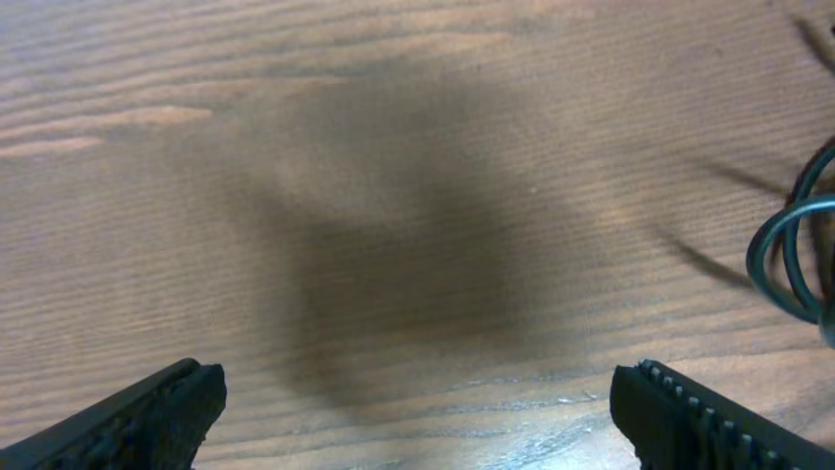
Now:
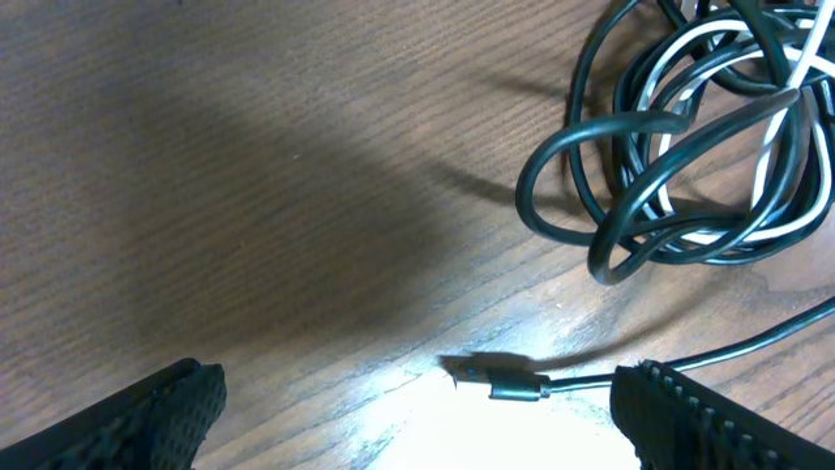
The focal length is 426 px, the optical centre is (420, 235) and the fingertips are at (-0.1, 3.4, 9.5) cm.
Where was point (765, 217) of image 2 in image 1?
out of view
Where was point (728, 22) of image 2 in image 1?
out of view
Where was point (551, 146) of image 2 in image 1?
[785, 216]
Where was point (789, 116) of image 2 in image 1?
out of view
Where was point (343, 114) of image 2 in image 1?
[578, 167]
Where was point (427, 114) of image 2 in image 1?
[649, 182]
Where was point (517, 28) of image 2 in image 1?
[746, 130]
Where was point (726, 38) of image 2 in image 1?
out of view
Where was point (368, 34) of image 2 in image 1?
[612, 113]
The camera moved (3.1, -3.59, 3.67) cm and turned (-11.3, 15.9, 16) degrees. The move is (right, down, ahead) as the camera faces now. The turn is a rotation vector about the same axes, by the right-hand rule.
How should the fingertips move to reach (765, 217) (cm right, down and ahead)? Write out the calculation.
Same point in image 1: out of view, so can't triangulate
Depth ~ 12.3 cm
Right of the camera = (x - centre x) * depth / focal length = (765 - 420) * 12.3 / 426 = 10.0 cm
Down from the camera = (y - centre y) * depth / focal length = (217 - 235) * 12.3 / 426 = -0.5 cm
Offset = (right, down, depth) - fingertips = (10.0, -0.5, 12.3) - (-0.1, 3.4, 9.5) = (10.1, -3.9, 2.8) cm
Between the fingers? no
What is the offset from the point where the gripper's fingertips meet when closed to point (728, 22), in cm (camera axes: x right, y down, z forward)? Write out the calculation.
Same point in image 1: out of view, so can't triangulate
Depth ~ 14.7 cm
Right of the camera ~ 10.8 cm
Down from the camera ~ -7.5 cm
Offset = (right, down, depth) - fingertips = (10.8, -7.5, 14.7) - (-0.1, 3.4, 9.5) = (10.9, -10.9, 5.2) cm
Between the fingers? no
